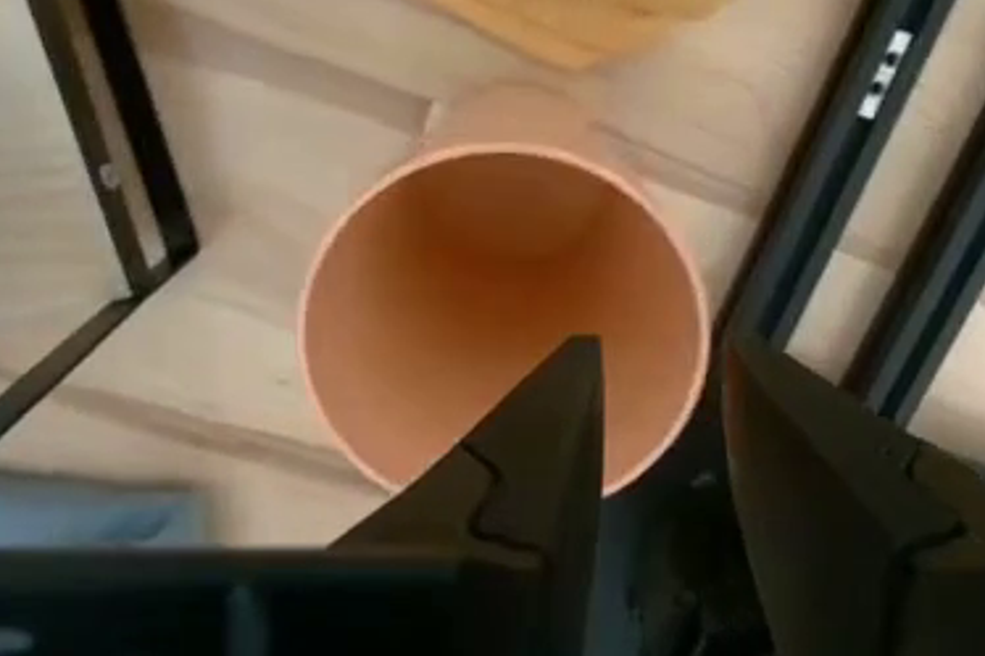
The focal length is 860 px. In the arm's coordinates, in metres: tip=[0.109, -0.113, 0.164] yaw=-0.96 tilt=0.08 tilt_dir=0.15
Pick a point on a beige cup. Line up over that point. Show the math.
Beige cup: pixel (504, 251)
Spot straight below the gripper: (607, 125)
Offset right in the picture ≈ -0.035 m
Offset up in the picture ≈ -0.039 m
Picture right, in the arm's axes = (cos(yaw), sin(yaw)) = (cos(-0.96), sin(-0.96)) = (0.574, -0.819)
Picture up, in the arm's axes = (-sin(yaw), cos(yaw)) = (0.819, 0.574)
Move = offset right * picture right + offset up * picture up = -0.035 * (0.574, -0.819) + (-0.039) * (0.819, 0.574) = (-0.052, 0.006) m
Goal = tip + move = (0.109, -0.113) + (-0.052, 0.006) = (0.057, -0.107) m
Length of the move = sqrt((-0.052)^2 + 0.006^2) = 0.052 m
Lined up before moving (within 0.02 m)? 0.052 >= 0.02, so no
